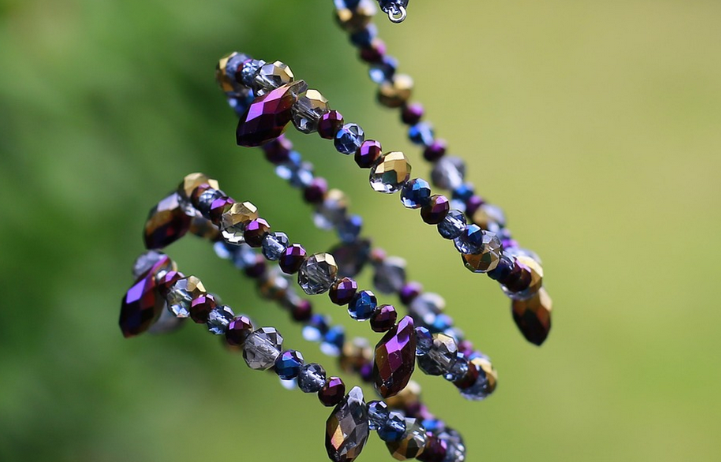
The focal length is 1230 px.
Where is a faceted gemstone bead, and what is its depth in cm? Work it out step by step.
Pixel: (395, 359)
Opposite edges: (384, 397), (407, 316)
Size in the image = √((407 − 384)² + (397 − 316)²) = 84 px
Actual size ≈ 1.2 cm
Distance from the camera = focal length × actual size ÷ size in the image = 1230 × 1.2 ÷ 84 = 17.6 cm
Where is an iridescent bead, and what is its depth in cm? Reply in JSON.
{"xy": [533, 316], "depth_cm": 19.4}
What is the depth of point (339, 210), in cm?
22.3
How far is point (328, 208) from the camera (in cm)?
22.3
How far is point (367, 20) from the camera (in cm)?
20.8
